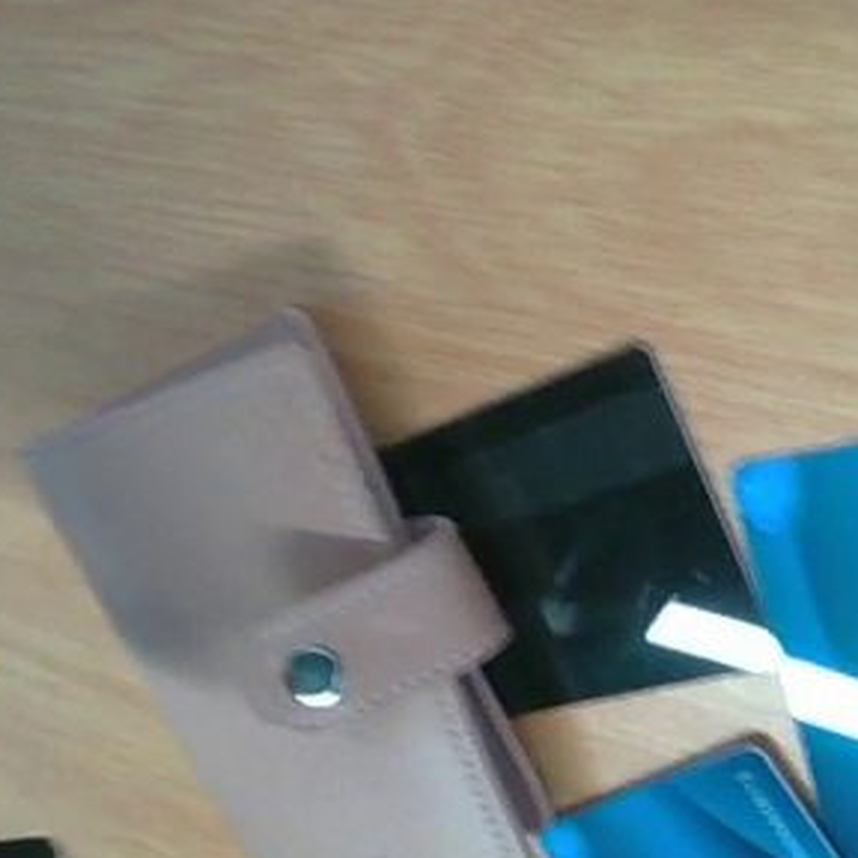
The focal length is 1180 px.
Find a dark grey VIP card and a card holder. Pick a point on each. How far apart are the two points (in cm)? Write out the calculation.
Dark grey VIP card: at (573, 487), depth ≈ 18.6 cm
Card holder: at (308, 633), depth ≈ 18.6 cm
Difference across the image ≈ 4.8 cm
Depth difference = 18.6 − 18.6 = 0.0 cm
Total distance = √(difference across the image² + depth difference²) = √(4.8² + 0.0²) = 4.8 cm
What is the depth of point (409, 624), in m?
0.19
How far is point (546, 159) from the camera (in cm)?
16.5
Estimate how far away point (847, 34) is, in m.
0.14
